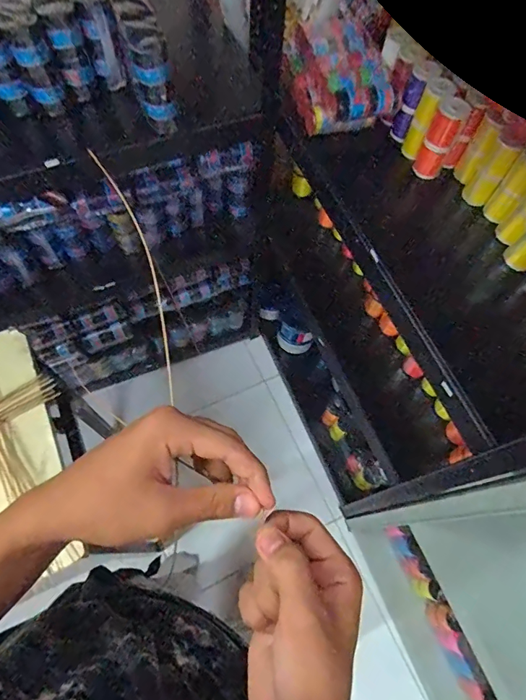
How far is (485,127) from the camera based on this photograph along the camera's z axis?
60.3 centimetres

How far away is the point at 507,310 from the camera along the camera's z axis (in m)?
0.66

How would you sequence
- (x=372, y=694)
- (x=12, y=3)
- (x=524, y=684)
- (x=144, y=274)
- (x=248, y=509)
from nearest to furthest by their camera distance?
(x=248, y=509), (x=12, y=3), (x=524, y=684), (x=144, y=274), (x=372, y=694)

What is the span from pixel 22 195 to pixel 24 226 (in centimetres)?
9.4

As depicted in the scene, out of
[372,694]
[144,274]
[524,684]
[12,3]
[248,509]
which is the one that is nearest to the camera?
[248,509]

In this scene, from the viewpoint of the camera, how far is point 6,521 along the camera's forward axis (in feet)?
0.85

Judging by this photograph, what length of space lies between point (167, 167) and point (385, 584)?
4.035ft

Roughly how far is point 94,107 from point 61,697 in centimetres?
81.5

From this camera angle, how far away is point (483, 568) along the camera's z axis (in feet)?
2.79

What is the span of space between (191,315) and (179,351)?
15.5 centimetres

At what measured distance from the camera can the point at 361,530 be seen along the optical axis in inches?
50.13

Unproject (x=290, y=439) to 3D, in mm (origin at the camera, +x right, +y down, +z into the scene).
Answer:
(96, 309, 1474)

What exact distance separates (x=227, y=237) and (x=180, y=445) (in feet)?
3.02

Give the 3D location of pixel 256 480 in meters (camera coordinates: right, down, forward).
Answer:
(-0.004, 0.085, 0.278)

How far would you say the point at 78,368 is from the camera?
4.066 feet

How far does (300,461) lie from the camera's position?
144.6 cm

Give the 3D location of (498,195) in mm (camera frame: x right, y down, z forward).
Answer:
(343, -226, 621)

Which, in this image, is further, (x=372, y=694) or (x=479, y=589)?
(x=372, y=694)

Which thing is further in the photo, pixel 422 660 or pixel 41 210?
pixel 422 660

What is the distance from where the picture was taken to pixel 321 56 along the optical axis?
26.12 inches

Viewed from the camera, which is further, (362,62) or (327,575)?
(362,62)

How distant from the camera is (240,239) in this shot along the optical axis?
116.2cm

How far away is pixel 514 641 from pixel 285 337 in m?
0.96
